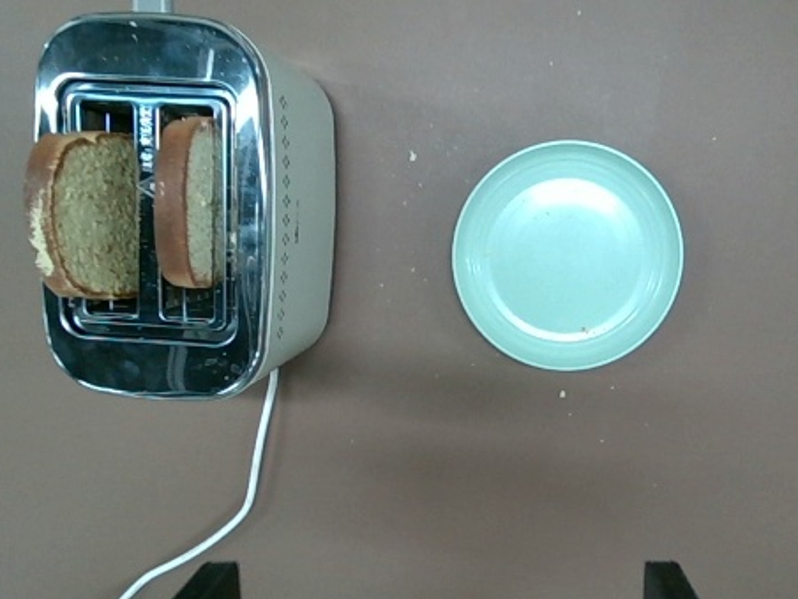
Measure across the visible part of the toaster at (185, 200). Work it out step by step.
Actual span: about 24.2 cm
Edges: (185, 16), (185, 396)
Apparent span = 396 - 16 = 380 px
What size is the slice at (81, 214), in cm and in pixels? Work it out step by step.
Actual span: about 9.9 cm
Edges: (79, 133), (84, 296)
Apparent span = sqrt((84 - 79)^2 + (296 - 133)^2) = 163 px
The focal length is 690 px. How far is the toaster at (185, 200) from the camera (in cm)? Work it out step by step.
Distance = focal length * actual span / apparent span = 690 * 24.2 / 380 = 43.9 cm
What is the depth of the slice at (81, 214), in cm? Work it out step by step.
Distance = focal length * actual span / apparent span = 690 * 9.9 / 163 = 41.9 cm
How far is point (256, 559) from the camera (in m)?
0.667
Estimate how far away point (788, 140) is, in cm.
59.1
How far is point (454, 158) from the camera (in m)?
0.604
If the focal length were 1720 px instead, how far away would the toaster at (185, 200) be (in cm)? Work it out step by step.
Distance = focal length * actual span / apparent span = 1720 * 24.2 / 380 = 109.5 cm
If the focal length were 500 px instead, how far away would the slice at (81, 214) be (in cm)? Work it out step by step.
Distance = focal length * actual span / apparent span = 500 * 9.9 / 163 = 30.4 cm
